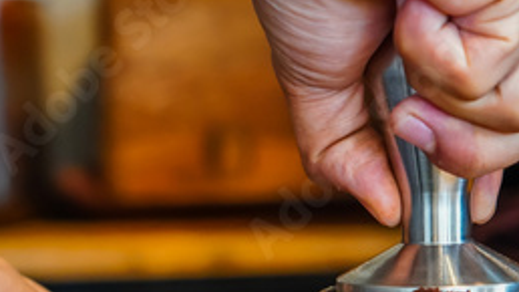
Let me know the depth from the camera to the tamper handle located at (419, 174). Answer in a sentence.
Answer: The tamper handle located at (419, 174) sits 21.2 in from the camera.
